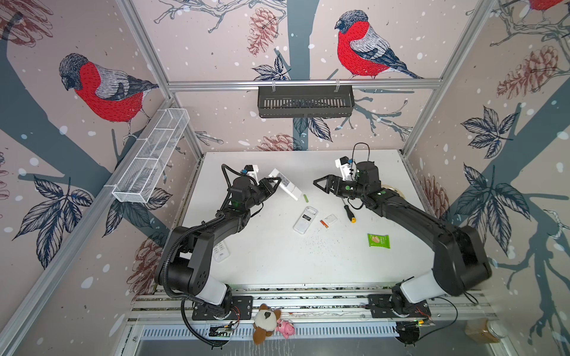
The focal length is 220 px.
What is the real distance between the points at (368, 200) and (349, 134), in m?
0.615
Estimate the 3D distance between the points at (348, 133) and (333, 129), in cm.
9.3
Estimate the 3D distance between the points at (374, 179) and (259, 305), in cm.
57.9
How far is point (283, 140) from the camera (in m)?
1.216
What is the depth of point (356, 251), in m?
0.874
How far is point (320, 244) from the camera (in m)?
0.892
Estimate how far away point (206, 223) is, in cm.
52.9
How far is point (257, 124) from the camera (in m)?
1.131
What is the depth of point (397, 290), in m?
0.666
